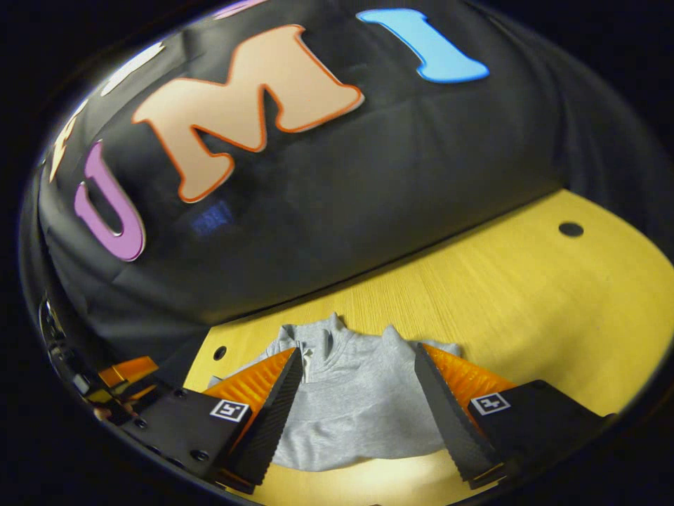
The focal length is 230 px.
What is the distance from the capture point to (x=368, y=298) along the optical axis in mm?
422

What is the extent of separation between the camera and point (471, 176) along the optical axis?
12.74 inches

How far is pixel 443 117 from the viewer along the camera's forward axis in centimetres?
28.0

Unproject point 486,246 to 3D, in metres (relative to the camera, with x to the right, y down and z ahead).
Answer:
(0.286, -0.016, 0.363)

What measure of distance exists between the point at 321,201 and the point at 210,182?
21.8cm

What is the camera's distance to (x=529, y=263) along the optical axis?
26.9cm

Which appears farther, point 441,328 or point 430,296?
point 430,296

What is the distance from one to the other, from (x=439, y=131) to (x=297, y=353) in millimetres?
394

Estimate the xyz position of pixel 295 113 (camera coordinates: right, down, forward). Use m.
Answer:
(-0.075, -0.261, 0.302)

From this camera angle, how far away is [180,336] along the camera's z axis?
0.537m

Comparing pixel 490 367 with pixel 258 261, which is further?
pixel 258 261

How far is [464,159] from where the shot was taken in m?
0.310

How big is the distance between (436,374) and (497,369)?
7.05 inches

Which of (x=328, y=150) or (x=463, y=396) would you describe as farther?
(x=328, y=150)

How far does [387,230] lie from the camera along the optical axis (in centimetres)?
39.3

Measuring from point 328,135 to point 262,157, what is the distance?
0.390 ft

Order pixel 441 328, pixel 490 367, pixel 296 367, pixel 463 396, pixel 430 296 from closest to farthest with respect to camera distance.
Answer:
pixel 463 396
pixel 296 367
pixel 490 367
pixel 441 328
pixel 430 296

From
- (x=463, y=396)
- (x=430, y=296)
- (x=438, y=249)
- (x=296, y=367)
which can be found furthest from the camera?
(x=438, y=249)

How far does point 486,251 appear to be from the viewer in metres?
0.354

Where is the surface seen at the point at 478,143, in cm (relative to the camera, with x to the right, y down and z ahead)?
(23.9, -22.0, 29.1)

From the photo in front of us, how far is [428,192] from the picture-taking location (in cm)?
35.0

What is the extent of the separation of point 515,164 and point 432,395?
44.9 centimetres

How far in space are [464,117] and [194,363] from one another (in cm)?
94.6
